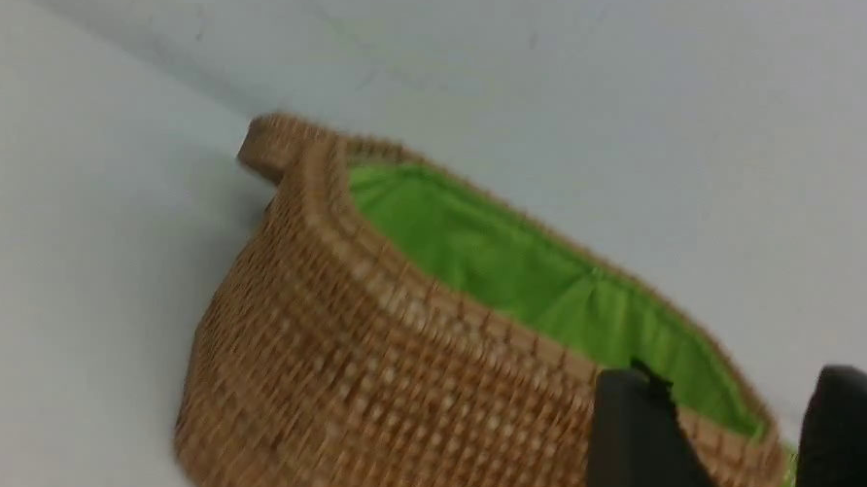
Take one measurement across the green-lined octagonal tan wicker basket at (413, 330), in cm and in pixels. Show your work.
Actual size ≈ 27.1 cm
Edges: (206, 315), (784, 455)
Size in the image = √((784 − 206)² + (455 − 315)²) = 595 px
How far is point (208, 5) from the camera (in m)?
0.704
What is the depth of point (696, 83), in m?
0.740
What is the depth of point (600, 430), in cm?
10.8
